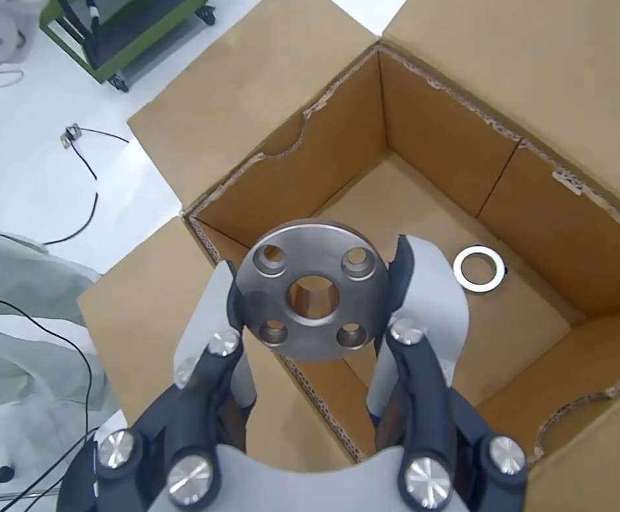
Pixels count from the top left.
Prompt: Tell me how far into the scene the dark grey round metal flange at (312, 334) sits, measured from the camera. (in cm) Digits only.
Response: 11.7

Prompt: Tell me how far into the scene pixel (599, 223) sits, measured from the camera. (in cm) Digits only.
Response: 19.5

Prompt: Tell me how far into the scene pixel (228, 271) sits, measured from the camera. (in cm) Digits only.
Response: 11.5

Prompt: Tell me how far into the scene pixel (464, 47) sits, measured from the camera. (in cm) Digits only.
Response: 22.6

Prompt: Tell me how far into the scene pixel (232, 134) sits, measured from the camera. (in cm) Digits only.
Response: 28.4

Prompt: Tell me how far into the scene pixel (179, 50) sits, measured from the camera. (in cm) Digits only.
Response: 155.0

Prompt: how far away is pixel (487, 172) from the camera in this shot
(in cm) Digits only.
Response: 26.7

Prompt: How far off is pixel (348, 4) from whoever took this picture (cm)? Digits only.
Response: 48.9

